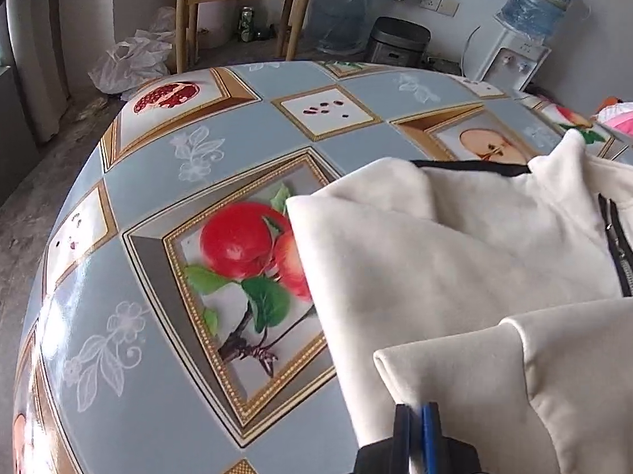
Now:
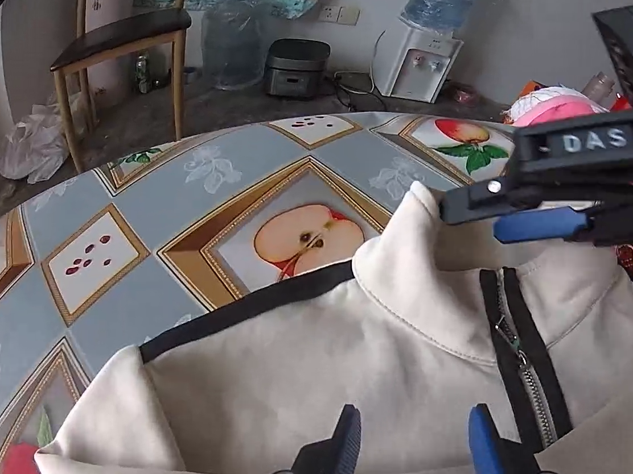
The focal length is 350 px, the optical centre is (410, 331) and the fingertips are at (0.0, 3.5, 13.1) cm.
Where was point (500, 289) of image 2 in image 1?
[607, 210]
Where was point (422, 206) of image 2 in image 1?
[580, 145]
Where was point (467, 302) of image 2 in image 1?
[595, 208]
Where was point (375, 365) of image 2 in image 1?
[544, 222]
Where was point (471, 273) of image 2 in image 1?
[595, 194]
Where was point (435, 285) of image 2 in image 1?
[582, 191]
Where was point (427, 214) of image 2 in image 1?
[581, 150]
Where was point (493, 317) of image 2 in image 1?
[605, 224]
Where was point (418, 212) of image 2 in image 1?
[577, 147]
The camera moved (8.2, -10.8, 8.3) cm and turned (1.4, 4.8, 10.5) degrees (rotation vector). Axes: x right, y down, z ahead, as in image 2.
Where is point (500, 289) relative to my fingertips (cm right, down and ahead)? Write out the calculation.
Match in image 1: (607, 210)
Lens distortion: too large to triangulate
Estimated depth ≈ 20.4 cm
Right of the camera ≈ 5.4 cm
Down from the camera ≈ -2.6 cm
From the fingertips = (right, down, depth) - fingertips = (5.4, -2.6, 20.4) - (0.0, 3.5, 13.1) = (5.4, -6.1, 7.3) cm
Is that point where the fingertips would close? no
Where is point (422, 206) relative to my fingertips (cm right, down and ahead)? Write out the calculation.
Match in image 1: (580, 145)
Lens distortion: too large to triangulate
Estimated depth ≈ 16.1 cm
Right of the camera ≈ 0.6 cm
Down from the camera ≈ -6.0 cm
From the fingertips = (right, down, depth) - fingertips = (0.6, -6.0, 16.1) - (0.0, 3.5, 13.1) = (0.6, -9.5, 3.0) cm
Is that point where the fingertips would close? no
